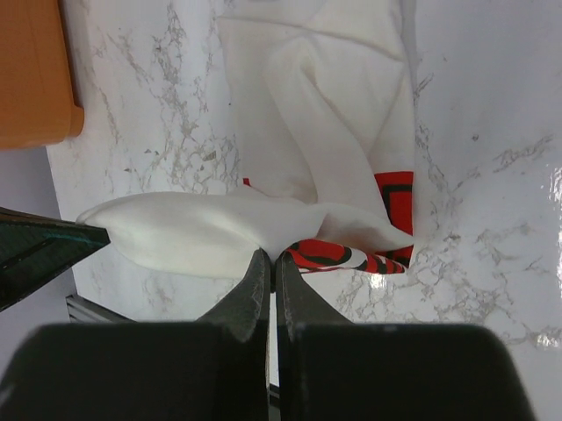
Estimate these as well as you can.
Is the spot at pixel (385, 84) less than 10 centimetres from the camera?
no
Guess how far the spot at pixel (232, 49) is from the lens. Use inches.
approx. 14.4 inches
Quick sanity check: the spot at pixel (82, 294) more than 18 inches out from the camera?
yes
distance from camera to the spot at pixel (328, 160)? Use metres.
approx. 0.320 metres
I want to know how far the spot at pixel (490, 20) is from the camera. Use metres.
approx. 0.235 metres
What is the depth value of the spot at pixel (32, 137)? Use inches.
approx. 20.7 inches
